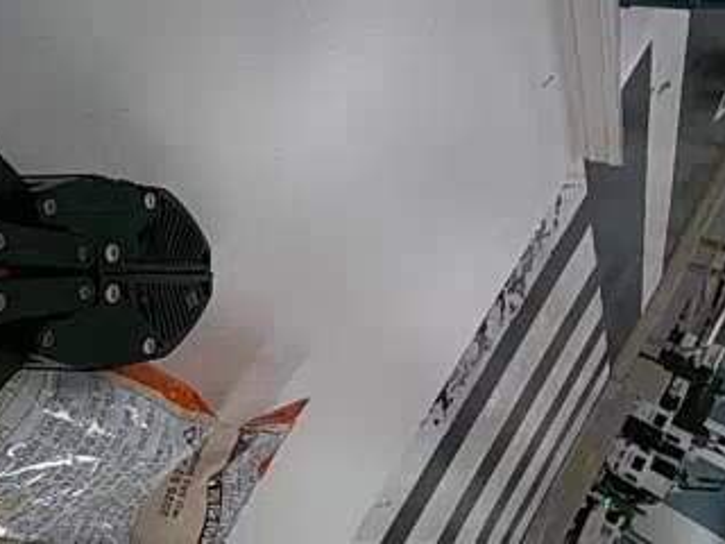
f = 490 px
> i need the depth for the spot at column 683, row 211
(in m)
5.46
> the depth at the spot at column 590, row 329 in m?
4.19
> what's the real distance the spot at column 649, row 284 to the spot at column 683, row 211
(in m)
0.89
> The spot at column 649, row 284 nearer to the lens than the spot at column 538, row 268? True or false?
false
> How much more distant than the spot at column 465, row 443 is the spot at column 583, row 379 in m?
1.85
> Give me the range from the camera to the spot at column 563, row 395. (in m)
4.33
